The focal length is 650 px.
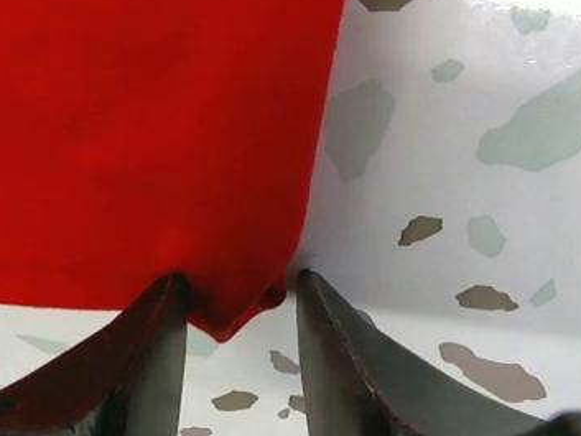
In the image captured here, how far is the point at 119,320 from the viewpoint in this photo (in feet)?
0.359

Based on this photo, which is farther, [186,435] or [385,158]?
[186,435]

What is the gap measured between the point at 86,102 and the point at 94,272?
0.043m

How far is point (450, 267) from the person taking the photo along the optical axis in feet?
0.470

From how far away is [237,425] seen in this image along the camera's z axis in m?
0.188

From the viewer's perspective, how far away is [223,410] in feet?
0.606

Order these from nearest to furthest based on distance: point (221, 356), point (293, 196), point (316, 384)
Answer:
point (316, 384) → point (293, 196) → point (221, 356)

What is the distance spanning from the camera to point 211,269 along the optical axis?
14.1 cm

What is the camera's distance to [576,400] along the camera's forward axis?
0.545ft

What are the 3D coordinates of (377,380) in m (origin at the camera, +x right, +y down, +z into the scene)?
(0.011, 0.021, 0.085)

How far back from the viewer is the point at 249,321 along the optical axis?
160 millimetres

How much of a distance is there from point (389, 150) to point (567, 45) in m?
0.035

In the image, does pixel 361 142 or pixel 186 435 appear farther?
pixel 186 435

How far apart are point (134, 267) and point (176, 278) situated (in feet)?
0.041

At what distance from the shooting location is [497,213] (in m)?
0.133

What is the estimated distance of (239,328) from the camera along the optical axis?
0.518 ft

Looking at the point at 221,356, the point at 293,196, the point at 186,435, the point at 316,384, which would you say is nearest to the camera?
the point at 316,384

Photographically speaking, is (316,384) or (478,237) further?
(478,237)

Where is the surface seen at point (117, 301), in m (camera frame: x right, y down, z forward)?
(-0.041, 0.020, 0.151)

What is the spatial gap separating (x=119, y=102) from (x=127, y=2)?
0.019 metres

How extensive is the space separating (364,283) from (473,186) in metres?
0.034

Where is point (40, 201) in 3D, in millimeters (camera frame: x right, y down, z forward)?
(-53, -3, 134)
